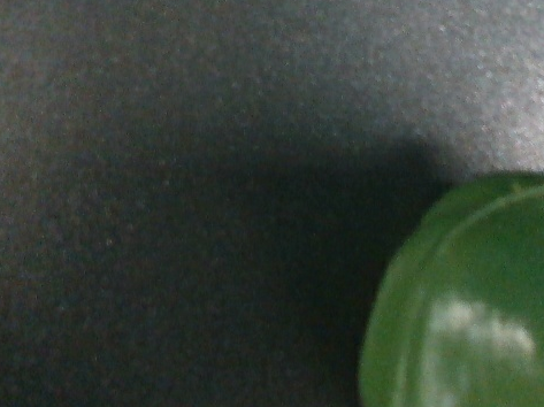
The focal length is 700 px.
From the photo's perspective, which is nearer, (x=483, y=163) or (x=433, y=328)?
(x=433, y=328)

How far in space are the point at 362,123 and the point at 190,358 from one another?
4.3 cm

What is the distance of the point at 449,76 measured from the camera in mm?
101

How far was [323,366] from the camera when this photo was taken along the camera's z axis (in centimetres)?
10.2

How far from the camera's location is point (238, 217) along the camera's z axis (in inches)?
4.05

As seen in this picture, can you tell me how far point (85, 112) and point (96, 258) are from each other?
21mm

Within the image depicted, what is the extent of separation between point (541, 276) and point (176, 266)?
0.057 m

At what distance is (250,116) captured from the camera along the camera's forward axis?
4.05 inches

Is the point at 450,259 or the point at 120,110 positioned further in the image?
the point at 120,110

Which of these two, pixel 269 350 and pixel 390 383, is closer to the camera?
pixel 390 383

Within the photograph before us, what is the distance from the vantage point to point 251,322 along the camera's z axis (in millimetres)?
103

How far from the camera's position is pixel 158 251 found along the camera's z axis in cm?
10.4

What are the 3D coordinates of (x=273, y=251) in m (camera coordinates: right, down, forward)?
(0.000, 0.007, 0.102)

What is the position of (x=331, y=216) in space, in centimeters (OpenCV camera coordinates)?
(0.9, 0.2, 10.2)

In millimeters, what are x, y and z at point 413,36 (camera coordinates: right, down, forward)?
(21, -24, 101)

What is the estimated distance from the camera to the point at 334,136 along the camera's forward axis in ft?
0.335

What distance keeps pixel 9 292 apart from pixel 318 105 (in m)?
0.053

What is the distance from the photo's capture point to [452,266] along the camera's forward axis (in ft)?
0.208

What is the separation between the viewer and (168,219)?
0.340 feet

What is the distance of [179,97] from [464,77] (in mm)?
41
